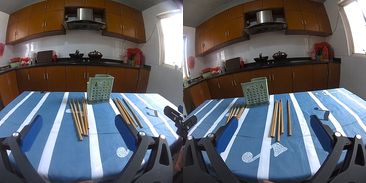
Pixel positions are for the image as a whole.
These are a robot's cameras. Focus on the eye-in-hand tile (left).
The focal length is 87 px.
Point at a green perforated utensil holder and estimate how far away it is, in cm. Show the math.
Location: (99, 90)
Edges: (99, 103), (100, 74)
Size in pixels = sqrt((100 - 99)^2 + (103 - 74)^2) = 29 px
True size ≈ 15.6 cm
Depth = focal length * true size / size in pixels = 87 * 15.6 / 29 = 46.8 cm
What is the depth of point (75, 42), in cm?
183.2
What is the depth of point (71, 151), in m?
0.201
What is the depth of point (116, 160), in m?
0.163
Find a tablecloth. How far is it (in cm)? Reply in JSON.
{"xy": [54, 140], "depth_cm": 23.1}
